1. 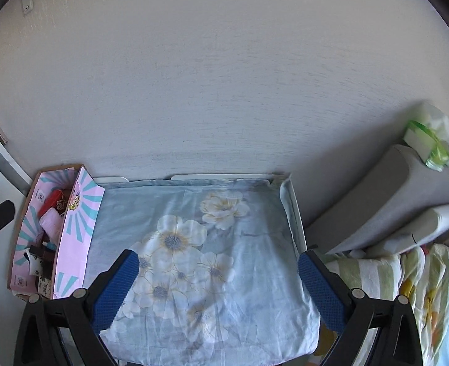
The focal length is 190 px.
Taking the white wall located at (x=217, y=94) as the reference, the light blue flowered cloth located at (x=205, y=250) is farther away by 9.9cm.
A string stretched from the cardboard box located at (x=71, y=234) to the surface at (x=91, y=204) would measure 9.5cm.
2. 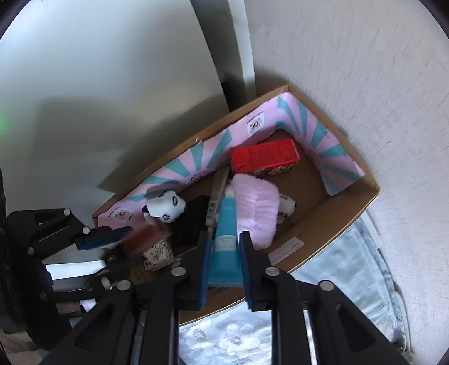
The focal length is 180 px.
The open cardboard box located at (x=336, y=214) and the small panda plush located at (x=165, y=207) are 20.9cm apart.
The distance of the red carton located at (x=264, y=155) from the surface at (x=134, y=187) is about 16.9cm.
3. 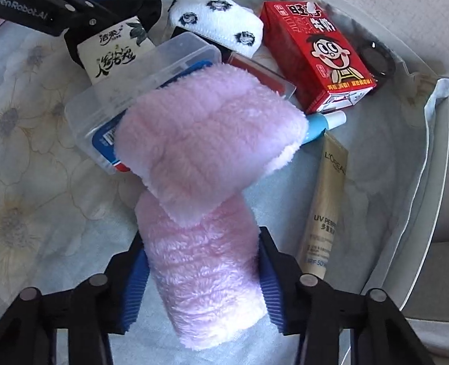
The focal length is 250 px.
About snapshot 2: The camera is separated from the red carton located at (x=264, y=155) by 22.6cm.
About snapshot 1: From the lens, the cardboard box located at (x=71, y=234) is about 27.2cm away.
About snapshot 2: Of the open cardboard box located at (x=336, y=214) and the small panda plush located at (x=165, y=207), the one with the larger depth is the small panda plush.
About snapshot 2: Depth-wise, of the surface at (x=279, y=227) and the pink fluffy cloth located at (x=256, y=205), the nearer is the pink fluffy cloth located at (x=256, y=205).
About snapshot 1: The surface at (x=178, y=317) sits 26.5cm from the camera.
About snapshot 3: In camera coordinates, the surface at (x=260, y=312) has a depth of 10.4cm.
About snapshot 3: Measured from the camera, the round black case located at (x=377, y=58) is 14.3cm away.
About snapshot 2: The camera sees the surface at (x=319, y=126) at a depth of 18.1cm.
